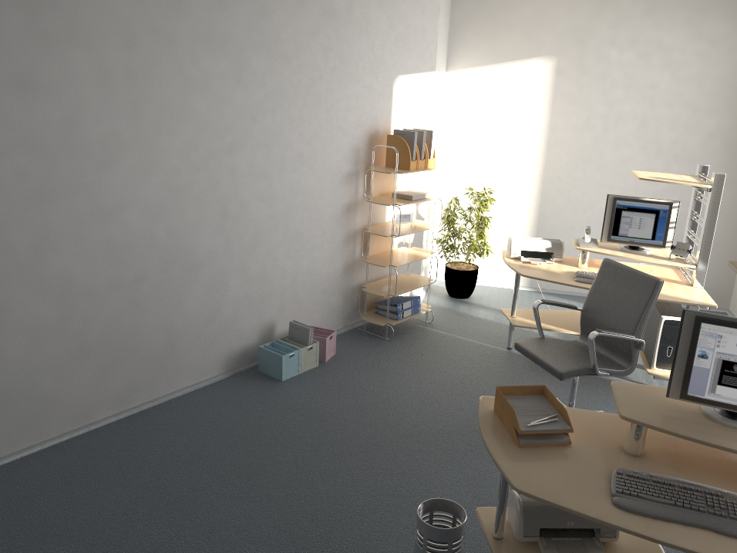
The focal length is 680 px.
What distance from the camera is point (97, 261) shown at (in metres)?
3.89

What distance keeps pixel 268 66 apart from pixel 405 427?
251cm

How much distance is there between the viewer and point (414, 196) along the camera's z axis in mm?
5512

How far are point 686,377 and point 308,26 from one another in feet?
11.1

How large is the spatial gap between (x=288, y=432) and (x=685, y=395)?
2.32 m

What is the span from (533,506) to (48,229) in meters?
2.78

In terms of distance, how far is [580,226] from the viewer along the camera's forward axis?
6.85 meters

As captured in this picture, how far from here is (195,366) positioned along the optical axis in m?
4.62

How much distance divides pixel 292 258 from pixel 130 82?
1.78m

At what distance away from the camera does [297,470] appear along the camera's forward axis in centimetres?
377

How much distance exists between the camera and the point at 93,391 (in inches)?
160

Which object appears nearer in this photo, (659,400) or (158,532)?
(659,400)

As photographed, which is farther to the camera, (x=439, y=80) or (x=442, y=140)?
(x=442, y=140)

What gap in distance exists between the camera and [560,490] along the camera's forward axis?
2.44 metres

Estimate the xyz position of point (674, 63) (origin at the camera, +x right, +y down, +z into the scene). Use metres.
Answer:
(2.82, -1.96, 6.26)

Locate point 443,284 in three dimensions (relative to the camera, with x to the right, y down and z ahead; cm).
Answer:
(79, 9, 716)

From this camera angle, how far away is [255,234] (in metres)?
4.77

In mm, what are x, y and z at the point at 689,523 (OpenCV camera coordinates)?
(1072, 824, 2273)

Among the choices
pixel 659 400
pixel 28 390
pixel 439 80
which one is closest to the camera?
pixel 659 400

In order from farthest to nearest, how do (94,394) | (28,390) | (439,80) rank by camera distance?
(439,80) > (94,394) > (28,390)

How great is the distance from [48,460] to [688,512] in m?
3.19

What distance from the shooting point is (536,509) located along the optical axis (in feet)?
9.32

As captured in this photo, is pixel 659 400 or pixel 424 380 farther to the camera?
pixel 424 380
